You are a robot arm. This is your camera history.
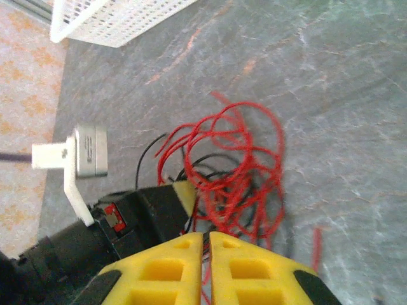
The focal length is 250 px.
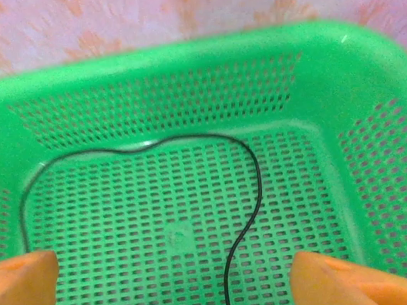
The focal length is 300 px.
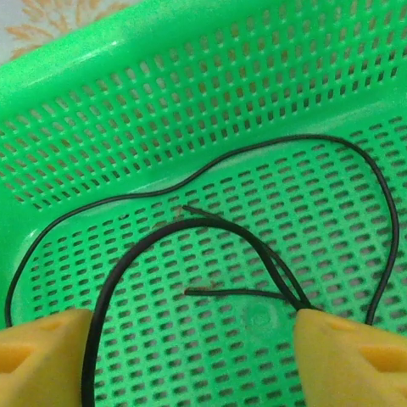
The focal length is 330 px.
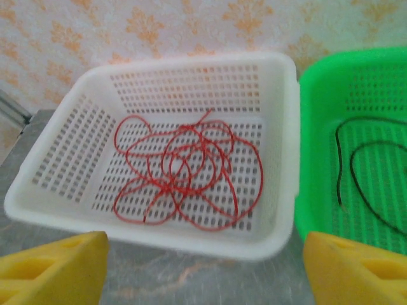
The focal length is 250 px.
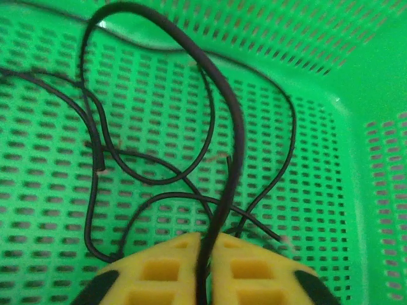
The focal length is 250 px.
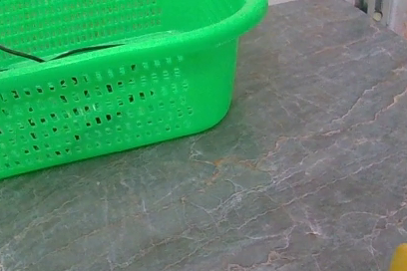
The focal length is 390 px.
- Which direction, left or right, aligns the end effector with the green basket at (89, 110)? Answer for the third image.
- Left.
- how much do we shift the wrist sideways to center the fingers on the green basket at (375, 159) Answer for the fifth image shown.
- Right by 13.7 centimeters.
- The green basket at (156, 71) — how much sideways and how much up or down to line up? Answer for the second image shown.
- Left by 1.4 centimeters, then up by 2.7 centimeters.
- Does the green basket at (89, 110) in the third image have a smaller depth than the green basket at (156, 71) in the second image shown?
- Yes.
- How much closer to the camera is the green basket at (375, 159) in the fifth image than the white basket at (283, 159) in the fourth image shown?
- 5.0 centimeters.
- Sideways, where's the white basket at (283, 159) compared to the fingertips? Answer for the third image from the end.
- Right by 7.7 centimeters.
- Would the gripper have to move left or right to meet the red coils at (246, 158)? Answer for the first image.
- Right.
